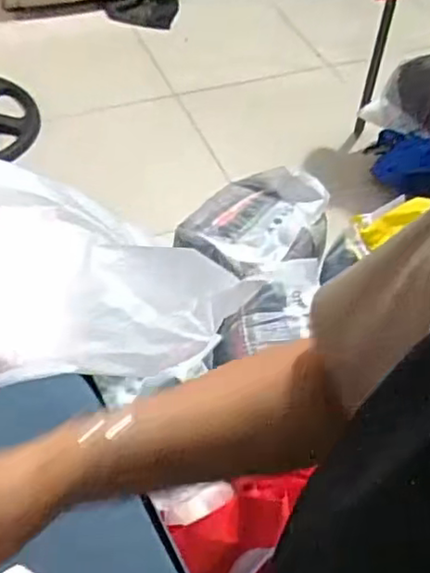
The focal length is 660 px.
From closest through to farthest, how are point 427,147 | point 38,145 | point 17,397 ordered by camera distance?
point 17,397, point 427,147, point 38,145

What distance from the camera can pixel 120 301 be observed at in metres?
0.674

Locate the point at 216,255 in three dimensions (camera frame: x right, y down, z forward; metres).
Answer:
(0.003, -0.061, 1.319)

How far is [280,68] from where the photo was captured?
8.323 feet

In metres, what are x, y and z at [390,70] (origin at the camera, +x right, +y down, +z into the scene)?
(0.534, -0.655, 2.016)

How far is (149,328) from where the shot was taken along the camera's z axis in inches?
26.63

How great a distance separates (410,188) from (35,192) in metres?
1.474

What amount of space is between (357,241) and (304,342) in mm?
980

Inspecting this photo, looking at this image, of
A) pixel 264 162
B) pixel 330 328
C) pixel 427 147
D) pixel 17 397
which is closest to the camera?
pixel 330 328

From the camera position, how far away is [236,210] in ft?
4.782

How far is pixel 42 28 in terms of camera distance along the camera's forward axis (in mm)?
2415

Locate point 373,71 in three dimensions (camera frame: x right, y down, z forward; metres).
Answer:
(0.476, -0.643, 1.986)

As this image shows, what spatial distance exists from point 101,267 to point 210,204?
2.629 feet

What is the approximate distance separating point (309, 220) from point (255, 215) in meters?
0.120

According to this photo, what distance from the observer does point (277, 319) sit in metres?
1.241

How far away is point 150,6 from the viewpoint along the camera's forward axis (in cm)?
267.4

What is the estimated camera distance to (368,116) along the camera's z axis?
2.060 metres

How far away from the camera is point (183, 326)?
2.369 ft

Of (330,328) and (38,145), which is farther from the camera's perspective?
(38,145)

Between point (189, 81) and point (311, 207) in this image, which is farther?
point (189, 81)

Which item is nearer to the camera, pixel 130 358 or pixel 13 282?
pixel 130 358

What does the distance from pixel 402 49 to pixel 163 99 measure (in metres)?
0.822

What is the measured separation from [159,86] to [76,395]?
184.6 cm
